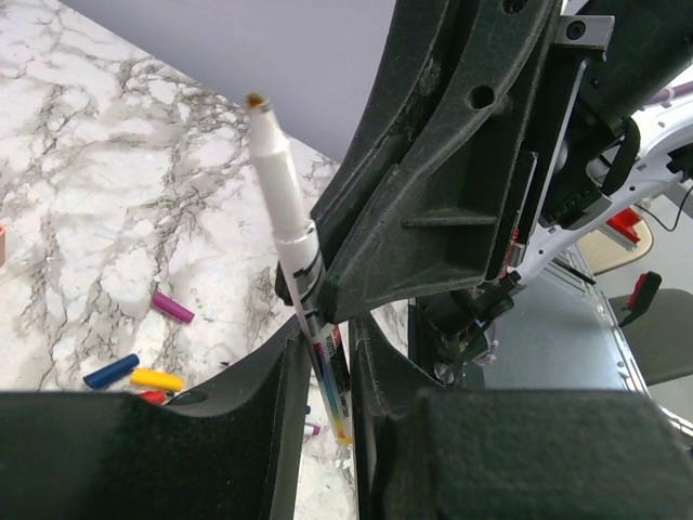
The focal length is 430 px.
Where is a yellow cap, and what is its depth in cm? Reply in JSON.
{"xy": [147, 378], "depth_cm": 35.2}
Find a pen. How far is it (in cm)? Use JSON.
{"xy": [295, 233], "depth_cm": 9.0}
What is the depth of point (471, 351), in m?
0.605
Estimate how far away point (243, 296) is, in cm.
46.5
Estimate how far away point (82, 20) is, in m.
0.601
